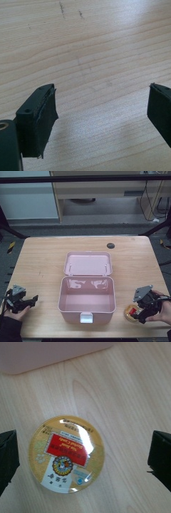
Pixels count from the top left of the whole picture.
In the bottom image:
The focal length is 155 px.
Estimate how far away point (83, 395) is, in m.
0.17
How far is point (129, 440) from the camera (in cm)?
17.3
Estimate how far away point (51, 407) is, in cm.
16.9
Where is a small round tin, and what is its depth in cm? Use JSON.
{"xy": [67, 452], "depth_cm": 14.0}
